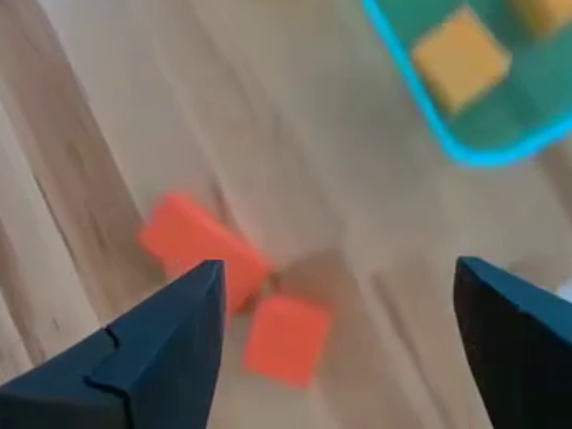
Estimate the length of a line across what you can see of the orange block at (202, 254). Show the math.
True size ≈ 6.0 cm
Edge pixels: (153, 215), (254, 295)
Apparent size = √((254 - 153)² + (295 - 215)²) = 129 px
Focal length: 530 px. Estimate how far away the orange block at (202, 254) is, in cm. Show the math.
Depth = focal length · true size / apparent size = 530 · 6.0 / 129 = 24.7 cm
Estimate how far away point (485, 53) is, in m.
0.21
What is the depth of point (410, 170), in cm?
24.9
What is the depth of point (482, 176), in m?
0.24
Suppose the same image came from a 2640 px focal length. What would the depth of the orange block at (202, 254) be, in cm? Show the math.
Depth = focal length · true size / apparent size = 2640 · 6.0 / 129 = 122.8 cm
